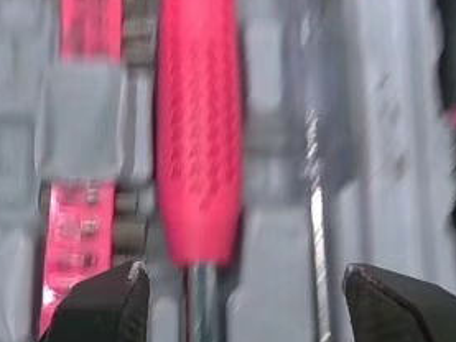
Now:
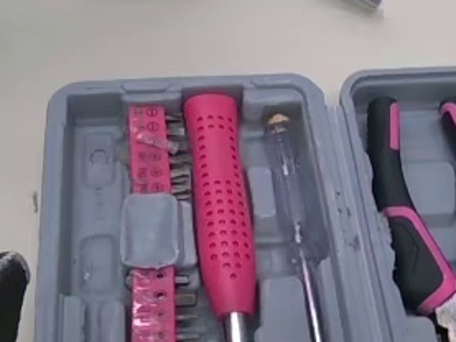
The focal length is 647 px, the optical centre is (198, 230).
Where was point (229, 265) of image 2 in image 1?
[199, 189]
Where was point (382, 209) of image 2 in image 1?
[449, 109]
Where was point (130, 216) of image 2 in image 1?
[54, 96]
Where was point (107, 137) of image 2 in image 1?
out of view
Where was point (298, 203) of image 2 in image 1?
[318, 88]
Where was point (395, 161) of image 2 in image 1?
out of view
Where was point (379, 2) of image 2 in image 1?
out of view
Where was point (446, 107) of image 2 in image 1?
out of view
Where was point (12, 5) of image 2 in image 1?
out of view
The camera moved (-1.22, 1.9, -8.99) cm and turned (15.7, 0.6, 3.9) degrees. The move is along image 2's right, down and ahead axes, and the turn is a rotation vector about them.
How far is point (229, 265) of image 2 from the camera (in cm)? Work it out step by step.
Same point in image 1: (199, 189)
Lens distortion: small
Corrected for the turn = (199, 189) rotated by (-15.7, -0.6, -3.9) degrees = (195, 369)
Parallax in y = 369 - 265 = 104 px
Pixels from centre = 369 - 230 = 139 px
Depth = (focal length × move down - pixels from centre × move ahead) / parallax = (647 × 1.9 - 139 × (-8.99)) / 104 = (1229.3 - (-1249.61)) / 104 = 2478.91 / 104 = 23.8 cm
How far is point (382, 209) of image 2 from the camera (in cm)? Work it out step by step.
Same point in image 1: (449, 109)
Lens distortion: small
Corrected for the turn = (449, 109) rotated by (-15.7, -0.6, -3.9) degrees = (435, 272)
Parallax in y = 272 - 209 = 63 px
Pixels from centre = 272 - 230 = 42 px
Depth = (focal length × move down - pixels from centre × move ahead) / parallax = (647 × 1.9 - 42 × (-8.99)) / 63 = (1229.3 - (-377.58)) / 63 = 1606.88 / 63 = 25.5 cm
